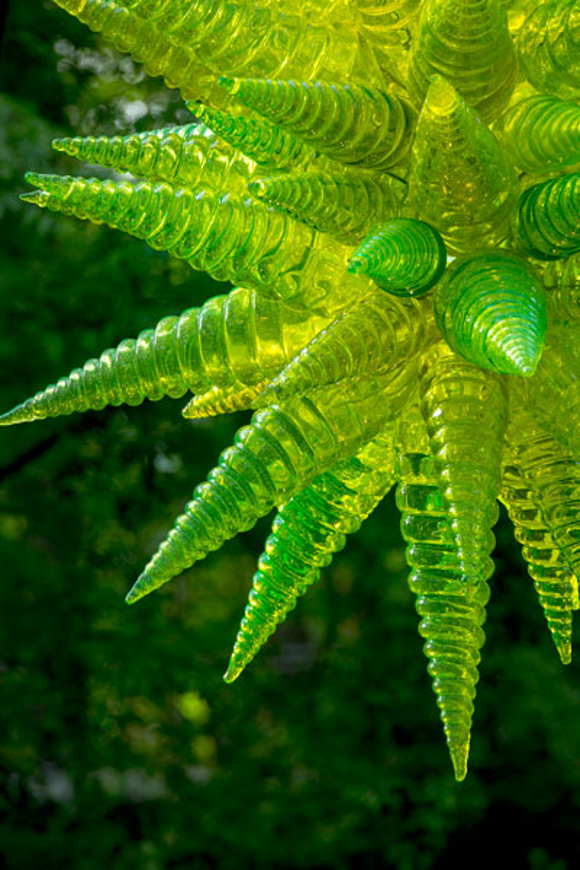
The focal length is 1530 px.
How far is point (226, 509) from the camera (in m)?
2.044
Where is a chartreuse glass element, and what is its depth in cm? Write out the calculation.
Location: (441, 587)
Opposite edges: (412, 411), (464, 776)
Size in the image = sqrt((464 - 412)^2 + (776 - 411)^2) = 369 px
True size ≈ 50.0 cm
Distance from the camera = focal length * true size / size in the image = 1530 * 50.0 / 369 = 207.3 cm
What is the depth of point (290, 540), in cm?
217.5
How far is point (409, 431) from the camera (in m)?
2.145
